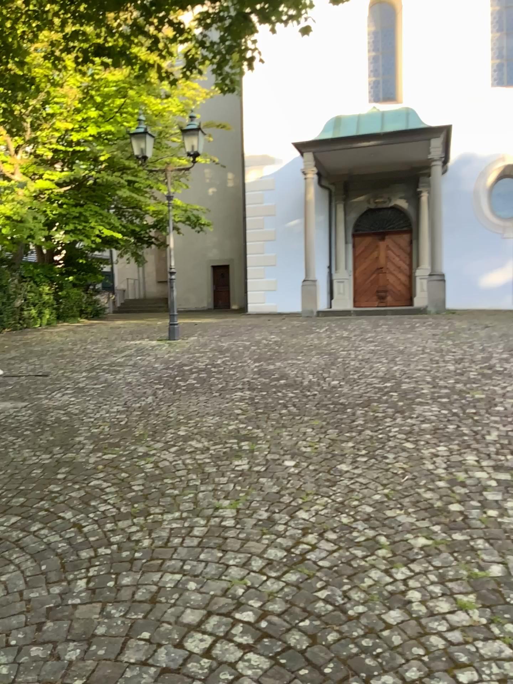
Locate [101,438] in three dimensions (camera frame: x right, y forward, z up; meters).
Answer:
(-1.16, 4.26, -0.78)

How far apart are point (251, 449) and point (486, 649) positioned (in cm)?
221

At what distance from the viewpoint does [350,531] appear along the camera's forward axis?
8.41 ft

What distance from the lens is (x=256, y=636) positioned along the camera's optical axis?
1894 mm

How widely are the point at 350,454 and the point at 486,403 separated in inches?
59.3

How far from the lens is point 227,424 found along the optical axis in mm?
4477

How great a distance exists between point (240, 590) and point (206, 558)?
293mm

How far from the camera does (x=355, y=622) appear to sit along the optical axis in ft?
6.30

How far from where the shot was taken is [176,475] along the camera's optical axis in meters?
3.41

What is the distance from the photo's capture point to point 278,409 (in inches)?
194

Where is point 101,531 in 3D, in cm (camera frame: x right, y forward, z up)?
(-74, 271, -94)

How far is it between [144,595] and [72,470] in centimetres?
161

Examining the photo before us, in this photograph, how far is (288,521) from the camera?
2.71 m

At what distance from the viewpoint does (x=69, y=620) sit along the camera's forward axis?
203cm

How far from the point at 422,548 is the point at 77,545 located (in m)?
1.53

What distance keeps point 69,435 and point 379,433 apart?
2.34m

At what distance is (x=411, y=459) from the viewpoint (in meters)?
3.44

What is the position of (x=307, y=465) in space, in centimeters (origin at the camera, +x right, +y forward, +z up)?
(32, 348, -80)
